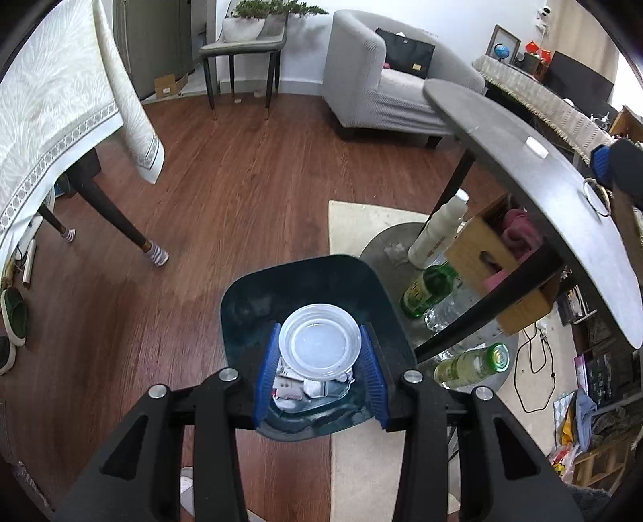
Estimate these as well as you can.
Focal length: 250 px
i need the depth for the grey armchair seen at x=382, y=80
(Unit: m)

0.756m.

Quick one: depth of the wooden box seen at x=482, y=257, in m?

0.245m.

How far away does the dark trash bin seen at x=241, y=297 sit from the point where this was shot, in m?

0.345m.

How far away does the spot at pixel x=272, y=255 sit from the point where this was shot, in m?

0.677m.

